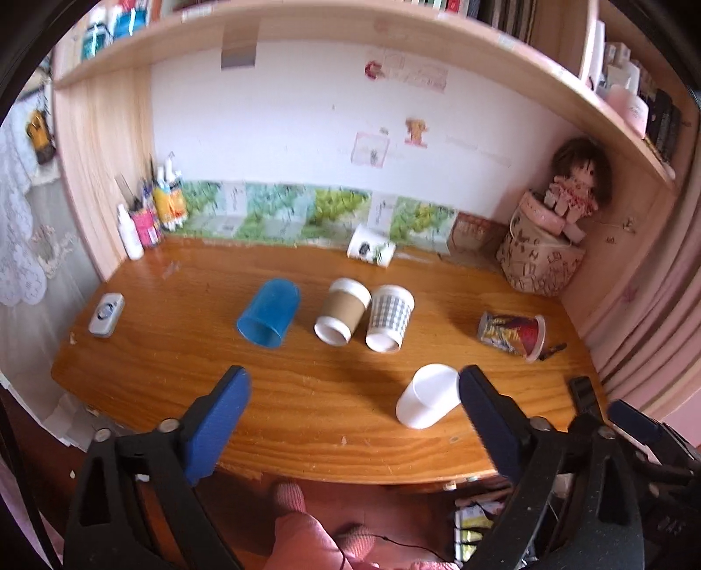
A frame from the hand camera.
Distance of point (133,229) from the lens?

439 mm

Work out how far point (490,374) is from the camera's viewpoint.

400 mm

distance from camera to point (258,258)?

524 mm

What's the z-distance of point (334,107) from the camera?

451 mm

